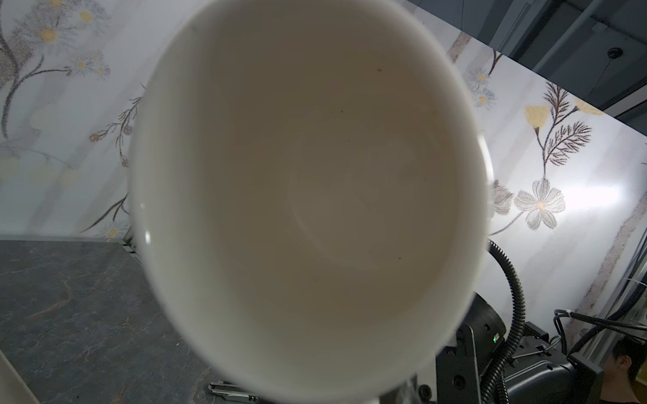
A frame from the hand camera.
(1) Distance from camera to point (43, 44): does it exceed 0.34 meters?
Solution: Yep
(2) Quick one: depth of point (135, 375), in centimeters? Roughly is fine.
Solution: Approximately 46 centimeters
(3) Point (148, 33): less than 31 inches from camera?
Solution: Yep
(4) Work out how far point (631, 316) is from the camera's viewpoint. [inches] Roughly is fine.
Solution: Approximately 22 inches
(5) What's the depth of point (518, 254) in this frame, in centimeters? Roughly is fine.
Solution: Approximately 65 centimeters
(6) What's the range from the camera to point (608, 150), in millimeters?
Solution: Approximately 638 millimeters
